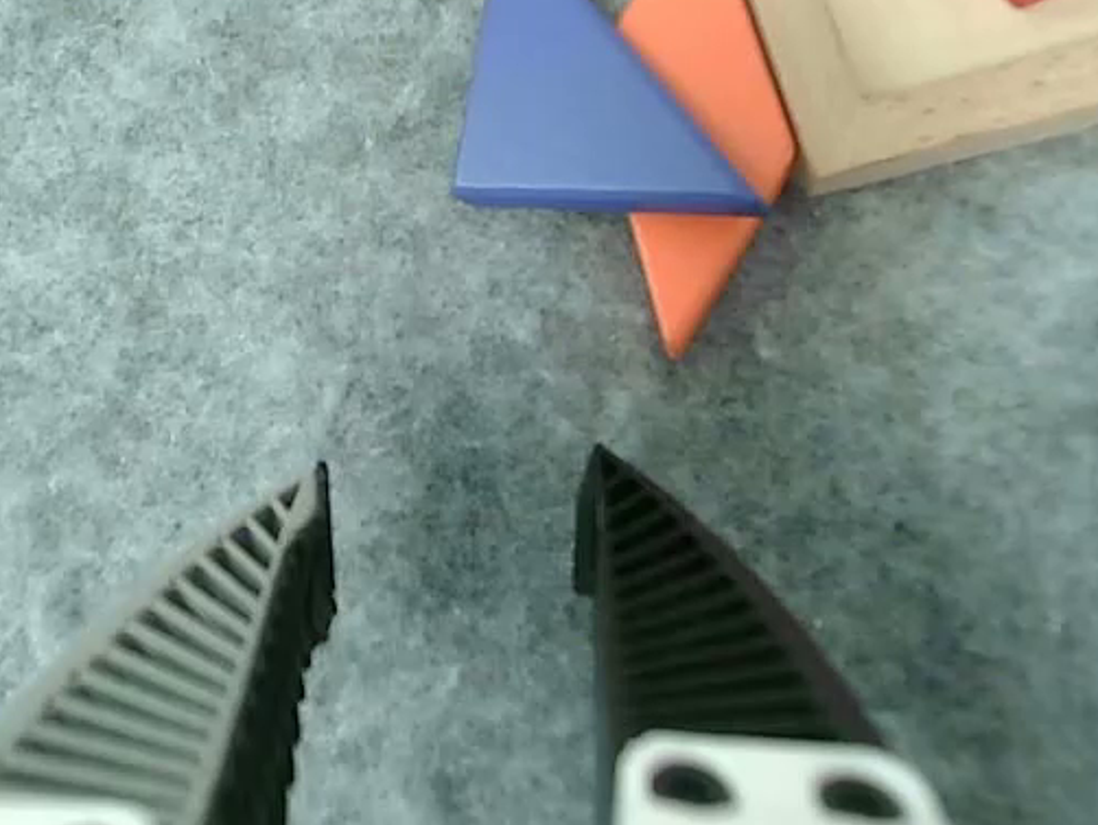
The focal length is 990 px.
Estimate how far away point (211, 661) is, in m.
0.093
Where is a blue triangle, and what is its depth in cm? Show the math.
Location: (574, 128)
Edge pixels: (472, 202), (640, 59)
Apparent size = √((640 - 472)² + (202 - 59)²) = 221 px
True size ≈ 3.3 cm
Distance from the camera = focal length · true size / apparent size = 990 · 3.3 / 221 = 14.8 cm
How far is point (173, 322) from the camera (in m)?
0.163
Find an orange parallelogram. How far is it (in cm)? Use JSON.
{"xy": [685, 18], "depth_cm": 15.2}
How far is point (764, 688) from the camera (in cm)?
8.4
